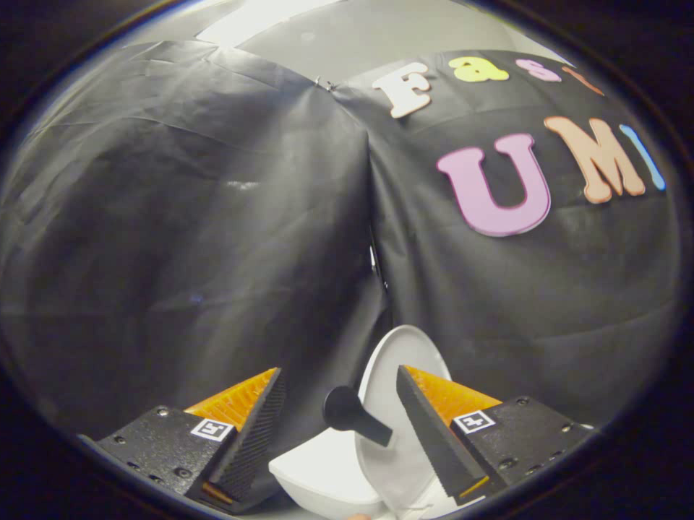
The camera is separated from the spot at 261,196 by 458mm.
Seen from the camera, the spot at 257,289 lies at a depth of 370mm.
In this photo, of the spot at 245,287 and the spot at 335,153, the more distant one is the spot at 335,153.
